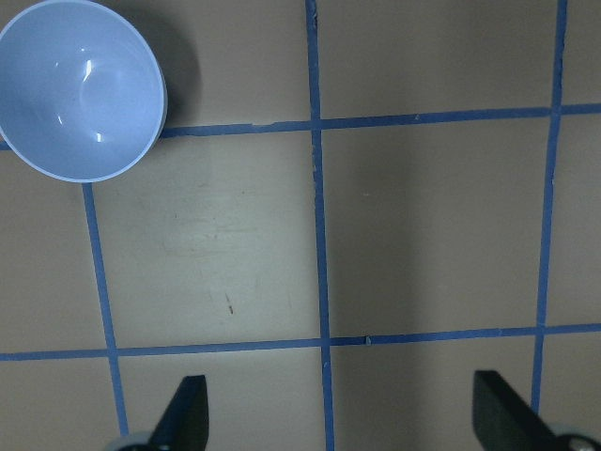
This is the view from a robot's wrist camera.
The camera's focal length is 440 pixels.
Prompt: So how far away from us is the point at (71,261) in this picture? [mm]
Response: 467

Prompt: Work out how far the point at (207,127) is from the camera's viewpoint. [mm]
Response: 438

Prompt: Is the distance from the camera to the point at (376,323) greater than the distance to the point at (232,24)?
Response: Yep.

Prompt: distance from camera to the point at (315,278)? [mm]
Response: 473

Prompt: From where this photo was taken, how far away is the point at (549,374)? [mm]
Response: 496

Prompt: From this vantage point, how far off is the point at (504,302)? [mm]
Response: 479

